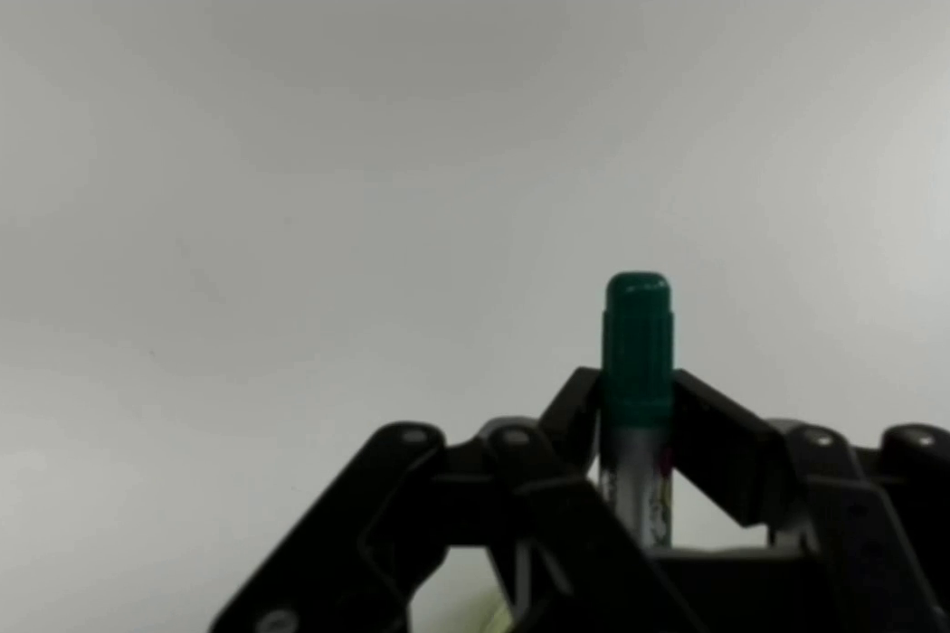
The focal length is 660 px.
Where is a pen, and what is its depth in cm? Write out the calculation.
Location: (638, 362)
Endpoints: (602, 409), (672, 410)
Span in the image = sqrt((672 - 602)**2 + (410 - 409)**2) = 70 px
Real span ~ 1.6 cm
Distance = focal length * real span / span in the image = 660 * 1.6 / 70 = 15.1 cm
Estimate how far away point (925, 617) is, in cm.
7.3
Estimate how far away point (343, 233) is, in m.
0.295
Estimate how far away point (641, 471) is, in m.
0.145
